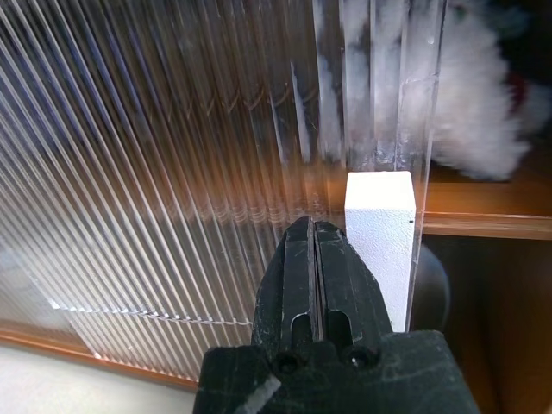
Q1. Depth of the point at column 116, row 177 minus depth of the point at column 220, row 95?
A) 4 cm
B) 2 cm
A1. A) 4 cm

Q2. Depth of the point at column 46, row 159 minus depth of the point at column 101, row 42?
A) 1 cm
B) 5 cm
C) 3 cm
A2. B) 5 cm

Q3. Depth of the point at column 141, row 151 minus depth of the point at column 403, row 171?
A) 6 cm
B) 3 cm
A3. B) 3 cm

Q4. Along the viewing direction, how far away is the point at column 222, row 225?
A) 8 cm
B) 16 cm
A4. B) 16 cm

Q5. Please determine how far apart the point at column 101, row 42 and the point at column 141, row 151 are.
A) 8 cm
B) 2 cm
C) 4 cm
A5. C) 4 cm

